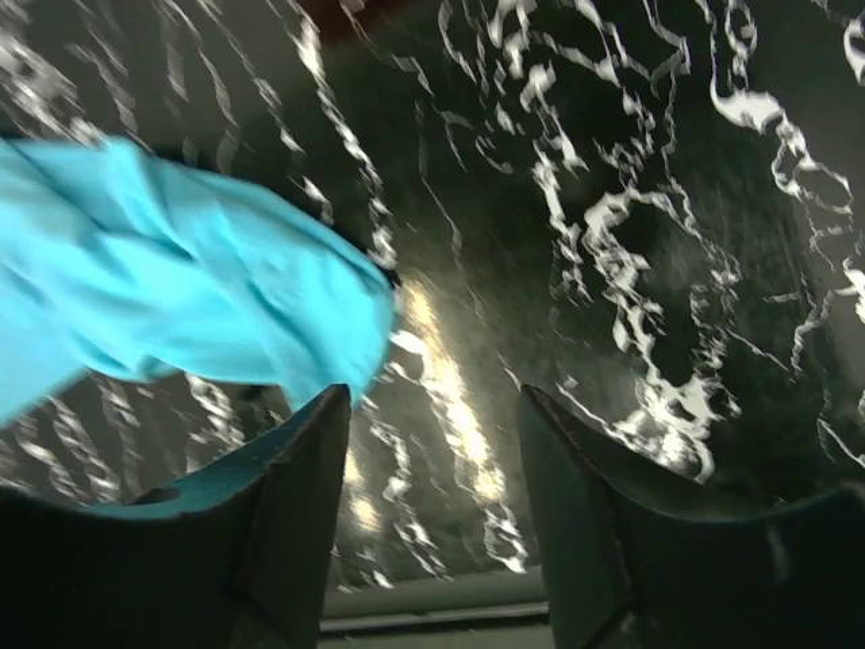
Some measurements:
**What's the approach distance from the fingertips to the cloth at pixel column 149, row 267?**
16.5 cm

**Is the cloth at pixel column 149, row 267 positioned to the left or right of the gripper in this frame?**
Left

